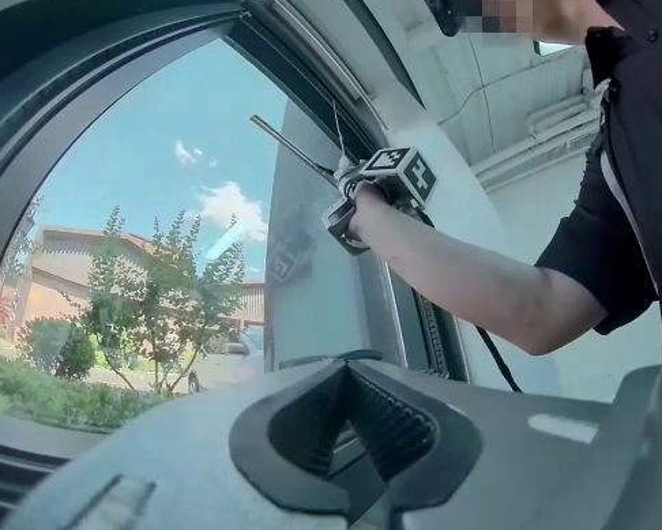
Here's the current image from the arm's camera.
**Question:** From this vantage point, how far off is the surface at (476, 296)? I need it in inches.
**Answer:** 7.4 in.

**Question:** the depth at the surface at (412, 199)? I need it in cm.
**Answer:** 24.3 cm.

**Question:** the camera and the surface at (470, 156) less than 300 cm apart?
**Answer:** Yes.

